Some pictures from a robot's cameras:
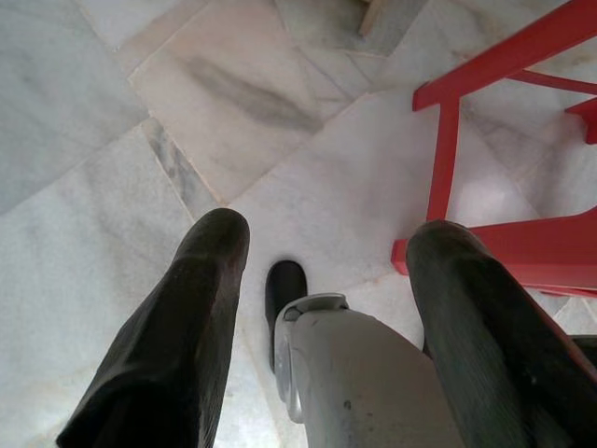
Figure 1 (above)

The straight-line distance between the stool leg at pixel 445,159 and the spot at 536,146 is 0.277m.
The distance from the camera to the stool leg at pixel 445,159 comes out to 0.569m.
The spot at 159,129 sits 0.660m from the camera.
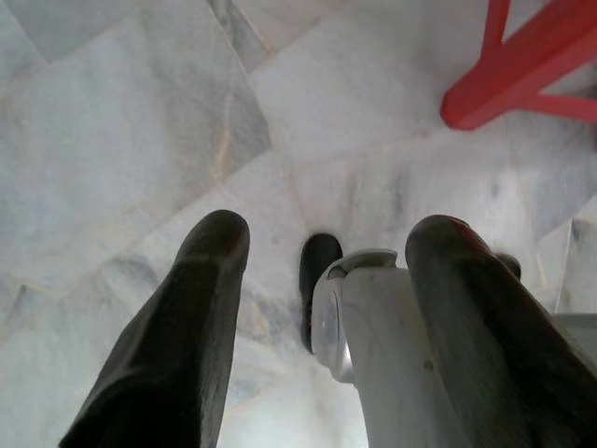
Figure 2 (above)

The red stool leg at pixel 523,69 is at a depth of 0.479m.
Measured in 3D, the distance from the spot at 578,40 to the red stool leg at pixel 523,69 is 0.076m.
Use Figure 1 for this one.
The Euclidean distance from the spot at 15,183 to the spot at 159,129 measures 0.256m.
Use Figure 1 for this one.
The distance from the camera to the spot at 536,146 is 0.714m.
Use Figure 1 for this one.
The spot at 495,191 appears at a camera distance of 0.705m.
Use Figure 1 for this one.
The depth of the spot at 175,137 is 0.661m.
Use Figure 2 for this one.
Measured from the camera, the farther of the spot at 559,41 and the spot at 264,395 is the spot at 264,395.
